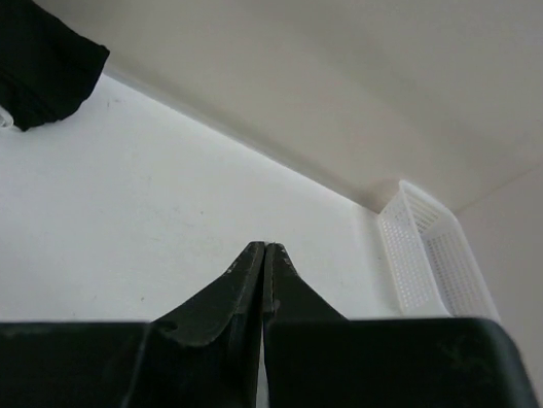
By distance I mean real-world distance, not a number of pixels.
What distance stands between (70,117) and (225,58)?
0.860ft

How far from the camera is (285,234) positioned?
0.711m

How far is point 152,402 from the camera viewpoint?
34 mm

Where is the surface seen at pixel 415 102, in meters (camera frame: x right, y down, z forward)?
(0.274, -0.192, 0.754)

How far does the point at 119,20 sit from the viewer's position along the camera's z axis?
612 millimetres

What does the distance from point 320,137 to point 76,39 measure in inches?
18.30

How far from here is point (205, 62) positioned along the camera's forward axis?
2.208 feet

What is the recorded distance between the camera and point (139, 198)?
55.3 cm

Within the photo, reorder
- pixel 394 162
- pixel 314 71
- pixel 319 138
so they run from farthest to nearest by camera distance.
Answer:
1. pixel 394 162
2. pixel 319 138
3. pixel 314 71

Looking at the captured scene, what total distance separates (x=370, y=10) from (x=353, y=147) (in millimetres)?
291

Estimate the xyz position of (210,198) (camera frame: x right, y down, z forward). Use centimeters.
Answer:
(-9.7, -0.9, 64.0)

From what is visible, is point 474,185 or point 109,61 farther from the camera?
point 474,185

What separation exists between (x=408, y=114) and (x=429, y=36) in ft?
0.534

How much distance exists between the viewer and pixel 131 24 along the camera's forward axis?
61.7 centimetres

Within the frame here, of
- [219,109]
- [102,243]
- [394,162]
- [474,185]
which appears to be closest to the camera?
[102,243]

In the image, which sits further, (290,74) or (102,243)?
(290,74)

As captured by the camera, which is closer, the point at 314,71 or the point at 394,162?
the point at 314,71

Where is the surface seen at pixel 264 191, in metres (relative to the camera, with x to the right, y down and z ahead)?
(-0.012, -0.023, 0.738)

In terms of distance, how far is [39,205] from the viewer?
18.08 inches

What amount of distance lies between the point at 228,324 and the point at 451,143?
2.876 ft

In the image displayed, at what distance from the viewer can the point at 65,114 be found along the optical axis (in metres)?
0.523

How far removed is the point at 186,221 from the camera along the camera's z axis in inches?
23.04

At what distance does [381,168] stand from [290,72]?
0.329 meters
